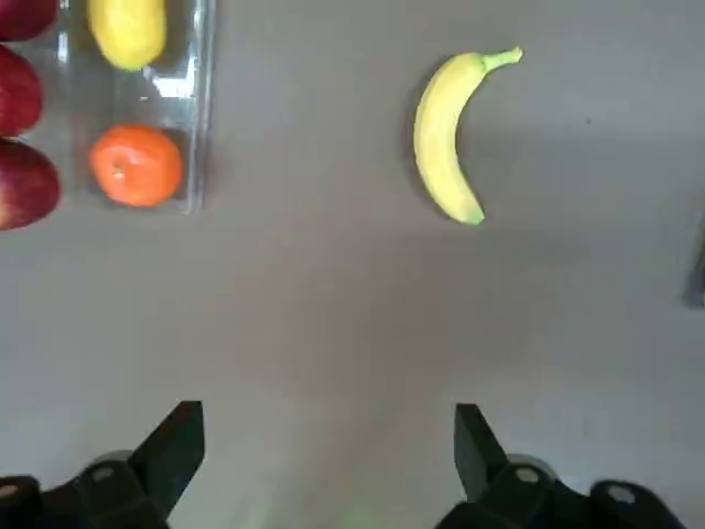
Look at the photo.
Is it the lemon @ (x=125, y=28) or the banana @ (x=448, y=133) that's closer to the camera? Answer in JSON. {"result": "lemon"}
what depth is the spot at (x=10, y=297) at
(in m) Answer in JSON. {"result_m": 0.518}
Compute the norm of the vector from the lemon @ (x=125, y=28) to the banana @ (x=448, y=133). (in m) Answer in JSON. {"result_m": 0.294}
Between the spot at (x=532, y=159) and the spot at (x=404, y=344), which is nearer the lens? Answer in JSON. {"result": "spot at (x=532, y=159)"}
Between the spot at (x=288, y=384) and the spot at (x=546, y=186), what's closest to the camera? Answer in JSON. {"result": "spot at (x=546, y=186)"}
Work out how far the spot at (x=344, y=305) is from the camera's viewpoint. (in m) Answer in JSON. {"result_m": 0.511}
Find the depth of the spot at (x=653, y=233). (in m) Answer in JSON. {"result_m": 0.472}
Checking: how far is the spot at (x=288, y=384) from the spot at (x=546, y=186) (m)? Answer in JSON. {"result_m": 0.388}
